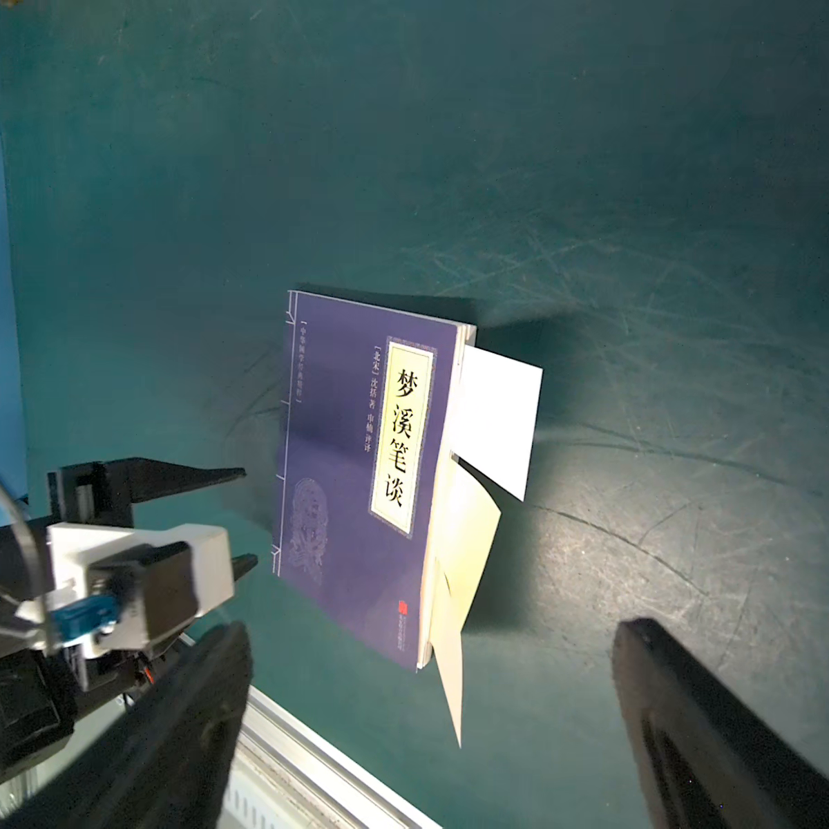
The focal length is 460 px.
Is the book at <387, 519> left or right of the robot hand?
left

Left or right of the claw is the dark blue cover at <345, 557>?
left

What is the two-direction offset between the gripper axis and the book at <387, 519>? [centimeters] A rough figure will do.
left: 2 cm and down: 8 cm

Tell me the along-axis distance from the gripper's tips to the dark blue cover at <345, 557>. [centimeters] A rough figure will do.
approx. 15 cm

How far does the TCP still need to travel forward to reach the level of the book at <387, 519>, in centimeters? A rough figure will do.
approx. 14 cm

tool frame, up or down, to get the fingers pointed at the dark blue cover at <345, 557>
down

